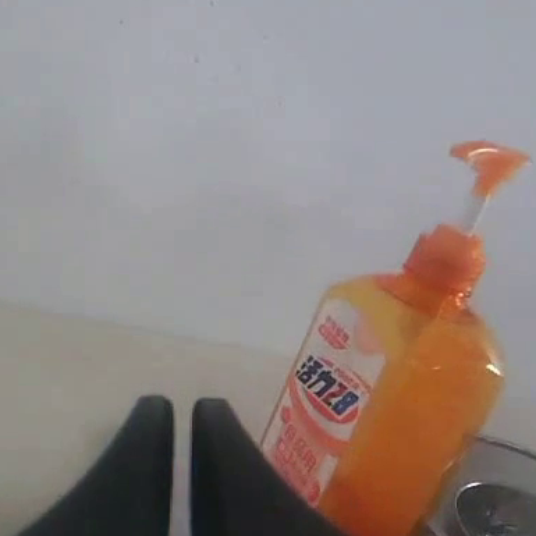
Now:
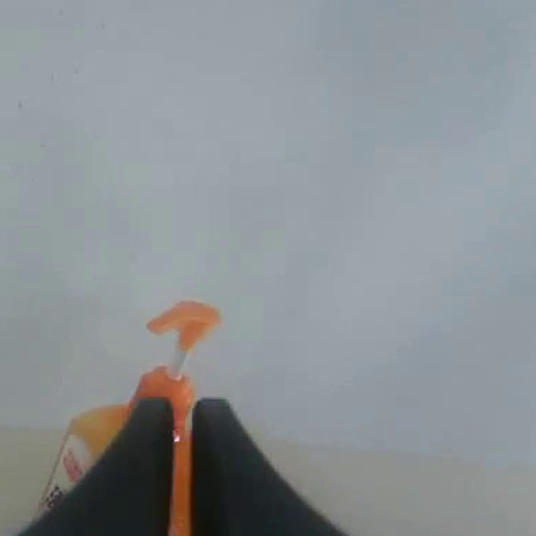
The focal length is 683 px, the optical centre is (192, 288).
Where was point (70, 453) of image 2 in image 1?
[328, 319]
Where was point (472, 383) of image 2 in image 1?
out of view
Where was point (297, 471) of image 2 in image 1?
[531, 419]
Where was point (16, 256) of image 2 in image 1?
[233, 155]
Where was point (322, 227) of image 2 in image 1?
out of view
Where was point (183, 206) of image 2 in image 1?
[419, 100]
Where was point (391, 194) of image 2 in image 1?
out of view
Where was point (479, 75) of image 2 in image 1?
out of view
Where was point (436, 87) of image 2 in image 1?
out of view
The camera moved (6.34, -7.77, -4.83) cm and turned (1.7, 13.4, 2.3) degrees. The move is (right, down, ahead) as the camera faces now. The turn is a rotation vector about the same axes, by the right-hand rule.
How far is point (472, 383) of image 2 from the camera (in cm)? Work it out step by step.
Same point in image 1: out of view, so can't triangulate
Estimated depth ≈ 99.6 cm
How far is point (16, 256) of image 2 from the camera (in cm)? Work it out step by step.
Same point in image 1: (233, 155)
Lens distortion: small
Corrected for the turn = (233, 155) rotated by (-1.7, -13.4, -2.3) degrees = (67, 176)
Disparity in y = 176 − 256 = -80 px
Pixels from centre = 176 − 288 = -112 px
Depth = (focal length × move down − pixels from centre × move ahead) ÷ disparity = (683 × (-7.77) − (-112) × (-4.83)) ÷ (-80) = (-5306.91 − 540.96) ÷ (-80) = -5847.87 ÷ (-80) = 73.1 cm
